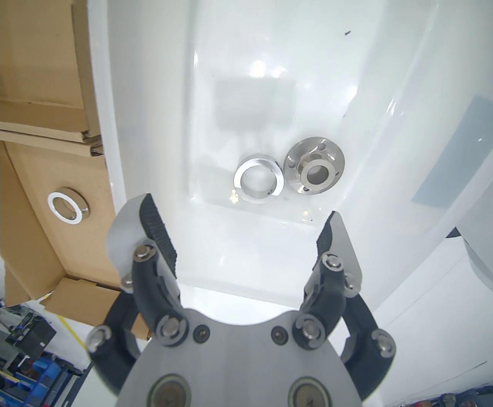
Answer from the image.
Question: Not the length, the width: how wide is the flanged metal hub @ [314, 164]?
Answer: 5.3cm

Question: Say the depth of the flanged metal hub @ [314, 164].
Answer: 15.6cm

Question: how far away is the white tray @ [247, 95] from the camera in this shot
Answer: 15.6cm

